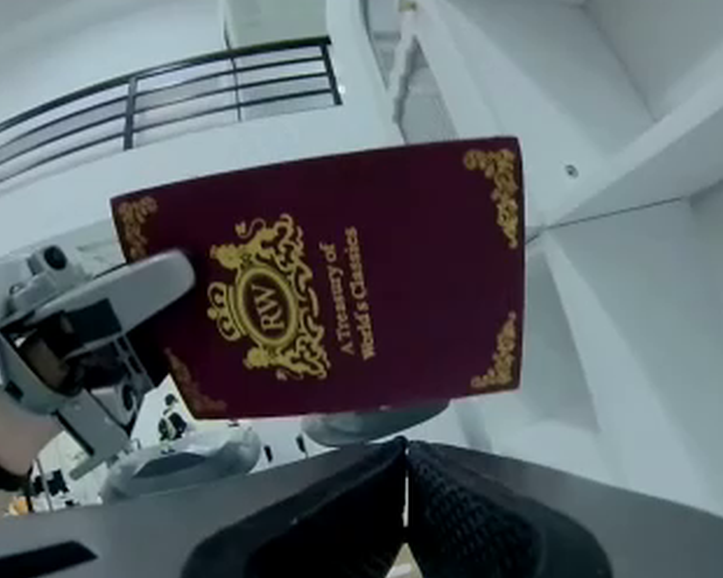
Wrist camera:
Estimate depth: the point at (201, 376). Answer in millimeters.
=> The depth of the point at (201, 376) is 212 mm.
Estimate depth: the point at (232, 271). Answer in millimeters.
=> The depth of the point at (232, 271) is 189 mm.
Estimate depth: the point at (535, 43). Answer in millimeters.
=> The depth of the point at (535, 43) is 325 mm.
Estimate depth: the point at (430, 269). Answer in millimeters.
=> The depth of the point at (430, 269) is 182 mm.
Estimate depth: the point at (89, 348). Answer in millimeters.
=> The depth of the point at (89, 348) is 175 mm.
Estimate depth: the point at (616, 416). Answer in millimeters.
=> The depth of the point at (616, 416) is 247 mm.
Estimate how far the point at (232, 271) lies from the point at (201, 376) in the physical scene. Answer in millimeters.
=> Measured in 3D, the distance from the point at (201, 376) to the point at (232, 271) is 74 mm.
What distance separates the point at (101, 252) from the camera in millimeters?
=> The point at (101, 252) sits 2728 mm from the camera.
